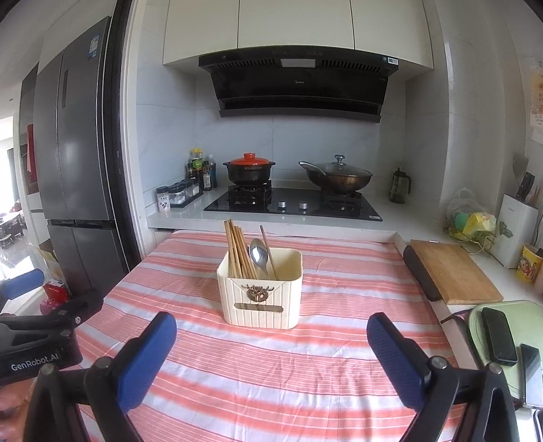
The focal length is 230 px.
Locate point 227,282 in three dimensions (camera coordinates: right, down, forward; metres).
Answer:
(-0.082, 0.113, 0.413)

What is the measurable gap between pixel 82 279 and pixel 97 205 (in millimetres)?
664

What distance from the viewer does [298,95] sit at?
1.07 metres

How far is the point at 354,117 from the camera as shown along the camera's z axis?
3.655ft

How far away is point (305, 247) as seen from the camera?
783mm

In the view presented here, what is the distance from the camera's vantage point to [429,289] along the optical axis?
47.3 centimetres

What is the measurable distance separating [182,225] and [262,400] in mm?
768

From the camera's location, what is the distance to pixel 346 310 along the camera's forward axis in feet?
1.58

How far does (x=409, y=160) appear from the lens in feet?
3.60

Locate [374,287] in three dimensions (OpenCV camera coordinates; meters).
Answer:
(0.279, 0.173, 0.564)

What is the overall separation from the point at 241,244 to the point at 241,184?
629mm

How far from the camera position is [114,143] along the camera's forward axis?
74.8 cm

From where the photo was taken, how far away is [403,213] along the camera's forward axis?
983 millimetres

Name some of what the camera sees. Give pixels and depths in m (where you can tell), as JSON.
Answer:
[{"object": "wok", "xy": [335, 177], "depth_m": 0.937}, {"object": "wooden cutting board", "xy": [454, 272], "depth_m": 0.480}, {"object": "stove", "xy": [293, 206], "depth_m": 1.025}, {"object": "orange-lidded pot", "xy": [250, 170], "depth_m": 1.043}, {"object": "pale green board", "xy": [539, 338]}, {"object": "chopsticks", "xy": [239, 251], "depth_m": 0.509}]

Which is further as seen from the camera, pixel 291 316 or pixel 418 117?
pixel 418 117

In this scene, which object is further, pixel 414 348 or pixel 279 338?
pixel 279 338

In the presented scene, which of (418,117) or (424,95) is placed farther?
(418,117)
